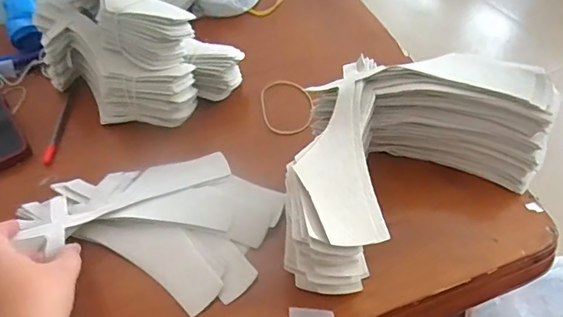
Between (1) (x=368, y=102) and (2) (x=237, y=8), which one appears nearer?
(1) (x=368, y=102)

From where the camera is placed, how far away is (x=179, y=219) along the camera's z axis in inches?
19.38

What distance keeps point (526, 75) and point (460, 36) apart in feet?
5.595

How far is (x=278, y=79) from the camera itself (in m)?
0.638

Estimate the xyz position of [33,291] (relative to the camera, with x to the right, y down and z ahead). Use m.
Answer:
(-0.186, 0.099, 0.365)

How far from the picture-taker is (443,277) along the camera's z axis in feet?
1.522

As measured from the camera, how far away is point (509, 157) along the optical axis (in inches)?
19.73

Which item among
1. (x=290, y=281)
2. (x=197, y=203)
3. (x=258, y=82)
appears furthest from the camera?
(x=258, y=82)

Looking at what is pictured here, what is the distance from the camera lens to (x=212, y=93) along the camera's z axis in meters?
0.593

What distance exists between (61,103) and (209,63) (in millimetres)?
210

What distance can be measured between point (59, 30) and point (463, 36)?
180.6cm

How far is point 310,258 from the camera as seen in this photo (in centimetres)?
40.0

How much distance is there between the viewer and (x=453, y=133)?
0.511 metres

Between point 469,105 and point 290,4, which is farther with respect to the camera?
point 290,4

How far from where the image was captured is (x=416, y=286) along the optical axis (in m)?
0.453

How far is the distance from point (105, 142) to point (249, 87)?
0.192 metres

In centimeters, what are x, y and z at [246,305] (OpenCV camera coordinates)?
(-3.2, 13.3, 44.3)

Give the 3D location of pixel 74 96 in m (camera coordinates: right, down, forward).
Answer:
(-0.269, -0.081, 0.636)

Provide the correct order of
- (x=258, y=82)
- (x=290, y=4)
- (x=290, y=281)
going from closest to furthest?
1. (x=290, y=281)
2. (x=258, y=82)
3. (x=290, y=4)

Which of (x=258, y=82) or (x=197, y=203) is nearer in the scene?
(x=197, y=203)

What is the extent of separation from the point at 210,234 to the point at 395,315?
0.631 ft

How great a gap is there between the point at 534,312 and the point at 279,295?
0.440 metres

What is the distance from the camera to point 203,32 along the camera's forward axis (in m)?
0.702
